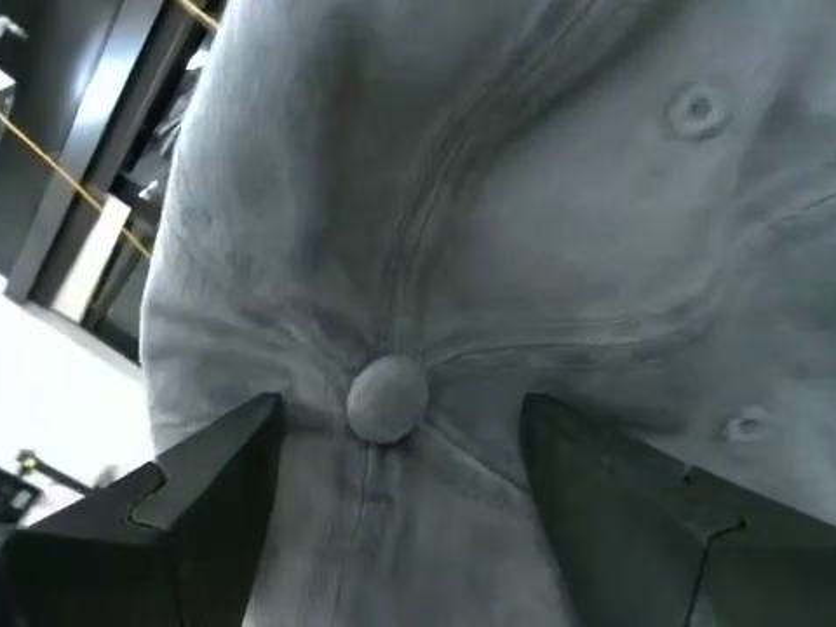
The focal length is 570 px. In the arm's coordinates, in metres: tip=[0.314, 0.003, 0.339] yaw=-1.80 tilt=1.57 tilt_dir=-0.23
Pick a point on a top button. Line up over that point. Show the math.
Top button: pixel (387, 396)
Spot straight below the gripper: (407, 417)
Offset right in the image ≈ 0.002 m
Offset up in the image ≈ -0.006 m (measured parallel to the ground, though from here the point appears above the landing spot)
Image right, in the arm's axes = (cos(yaw), sin(yaw)) = (cos(-1.80), sin(-1.80)) = (-0.227, -0.974)
Image up, in the arm's axes = (-sin(yaw), cos(yaw)) = (0.974, -0.227)
Move = offset right · image right + offset up · image up = 0.002 · (-0.227, -0.974) + (-0.006) · (0.974, -0.227) = (-0.006, -0.001) m
Goal = tip + move = (0.314, 0.003) + (-0.006, -0.001) = (0.308, 0.002) m
Length of the move = √((-0.006)² + (-0.001)²) = 0.006 m
Already lined up (within 0.02 m)? 0.006 < 0.02, so yes
